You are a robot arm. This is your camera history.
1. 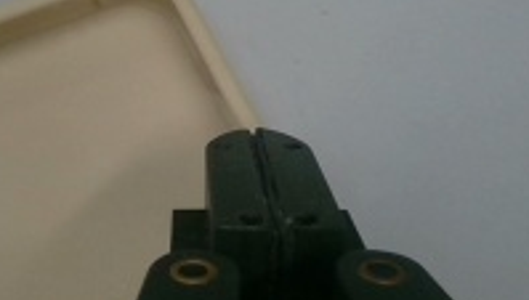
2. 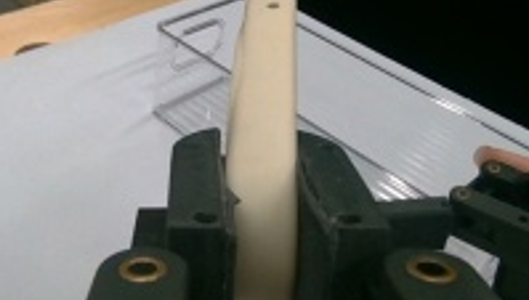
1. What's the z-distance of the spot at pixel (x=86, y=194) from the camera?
35.2 centimeters
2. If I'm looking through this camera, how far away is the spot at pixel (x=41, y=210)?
33.3 centimeters
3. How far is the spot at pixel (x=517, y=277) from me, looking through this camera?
22.5 centimeters
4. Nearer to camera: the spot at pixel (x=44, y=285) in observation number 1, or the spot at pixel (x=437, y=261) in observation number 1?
the spot at pixel (x=44, y=285) in observation number 1
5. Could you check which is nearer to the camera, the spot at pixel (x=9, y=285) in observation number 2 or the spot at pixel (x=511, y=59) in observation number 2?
the spot at pixel (x=9, y=285) in observation number 2
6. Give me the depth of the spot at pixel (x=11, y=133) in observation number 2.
37.8 centimeters
